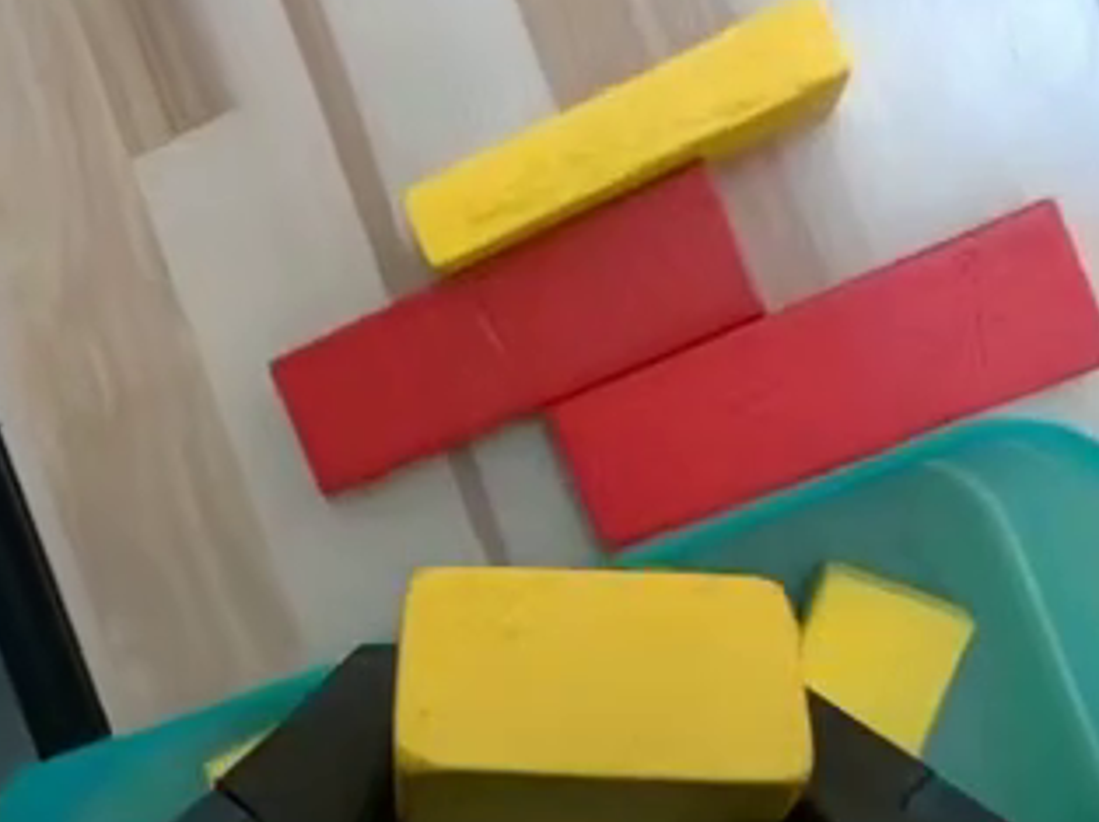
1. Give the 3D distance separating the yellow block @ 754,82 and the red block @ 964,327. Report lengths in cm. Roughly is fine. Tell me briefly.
It's about 5 centimeters.
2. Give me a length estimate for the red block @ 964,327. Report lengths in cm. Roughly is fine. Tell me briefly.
Around 9 centimeters long.
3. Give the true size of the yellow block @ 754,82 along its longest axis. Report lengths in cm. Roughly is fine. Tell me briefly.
I'd guess 7 centimeters.
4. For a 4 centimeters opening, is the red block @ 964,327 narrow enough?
yes
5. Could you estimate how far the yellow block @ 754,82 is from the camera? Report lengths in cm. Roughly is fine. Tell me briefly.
Depth: 18 centimeters.
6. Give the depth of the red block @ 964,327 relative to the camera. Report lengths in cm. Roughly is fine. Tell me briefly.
I'd estimate 19 centimeters.
